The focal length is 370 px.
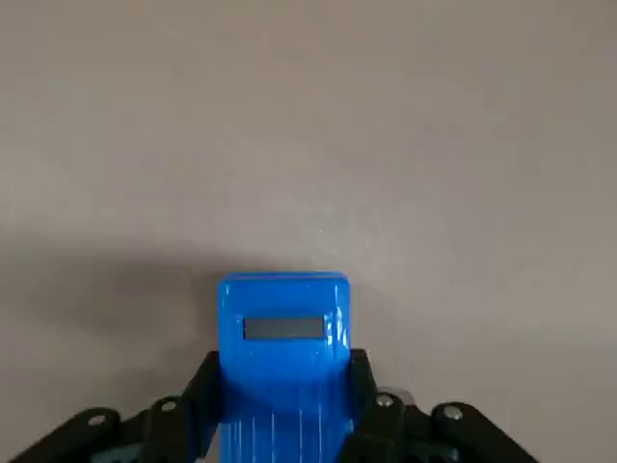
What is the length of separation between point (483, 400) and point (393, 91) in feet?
0.536

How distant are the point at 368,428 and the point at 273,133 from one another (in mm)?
137

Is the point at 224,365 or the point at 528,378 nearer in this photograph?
the point at 224,365

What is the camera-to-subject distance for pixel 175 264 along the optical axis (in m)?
0.172

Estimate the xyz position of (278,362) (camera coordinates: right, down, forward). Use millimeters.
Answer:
(-12, 48, 138)

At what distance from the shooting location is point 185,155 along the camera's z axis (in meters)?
0.177

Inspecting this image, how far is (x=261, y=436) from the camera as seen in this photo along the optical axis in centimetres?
13.7

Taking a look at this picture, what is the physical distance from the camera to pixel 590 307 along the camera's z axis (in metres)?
0.196

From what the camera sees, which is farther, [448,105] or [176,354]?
[448,105]

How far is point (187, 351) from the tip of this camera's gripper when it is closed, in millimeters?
49

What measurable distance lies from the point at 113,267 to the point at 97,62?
9.7 centimetres

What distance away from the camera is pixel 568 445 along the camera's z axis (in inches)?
7.43

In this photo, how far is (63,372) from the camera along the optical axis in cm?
16.3

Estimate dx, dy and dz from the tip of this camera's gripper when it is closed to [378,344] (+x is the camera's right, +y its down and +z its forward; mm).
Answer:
(42, 0, 25)

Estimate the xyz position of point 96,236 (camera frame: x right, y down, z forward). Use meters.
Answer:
(-0.097, 0.002, 0.169)

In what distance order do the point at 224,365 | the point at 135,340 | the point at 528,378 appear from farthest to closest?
1. the point at 528,378
2. the point at 135,340
3. the point at 224,365

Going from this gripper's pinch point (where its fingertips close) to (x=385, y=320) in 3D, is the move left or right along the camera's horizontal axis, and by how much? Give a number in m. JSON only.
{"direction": "right", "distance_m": 0.045}

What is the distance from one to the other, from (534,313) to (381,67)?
0.151m

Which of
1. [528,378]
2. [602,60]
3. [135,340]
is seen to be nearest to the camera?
[135,340]

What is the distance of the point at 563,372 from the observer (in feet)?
0.628

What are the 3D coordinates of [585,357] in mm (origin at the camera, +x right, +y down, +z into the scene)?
(144, 65, 194)

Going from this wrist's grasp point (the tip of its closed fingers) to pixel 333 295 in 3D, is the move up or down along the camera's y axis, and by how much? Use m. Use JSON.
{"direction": "up", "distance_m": 0.031}

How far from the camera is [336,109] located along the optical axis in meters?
0.188

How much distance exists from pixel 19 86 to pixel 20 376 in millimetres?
130

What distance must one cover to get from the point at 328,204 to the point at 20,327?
0.486 ft

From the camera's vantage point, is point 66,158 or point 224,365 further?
point 66,158

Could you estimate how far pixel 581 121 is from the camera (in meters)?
0.205
